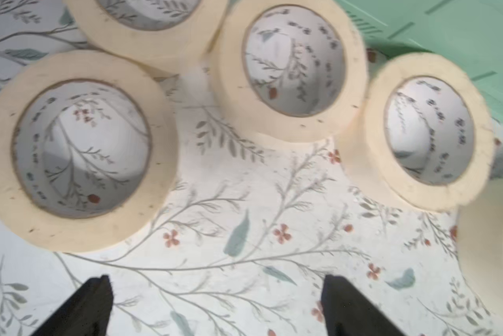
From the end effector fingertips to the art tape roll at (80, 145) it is 147 millimetres.
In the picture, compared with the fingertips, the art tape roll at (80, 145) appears higher.
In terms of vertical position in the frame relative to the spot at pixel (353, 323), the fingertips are further up.
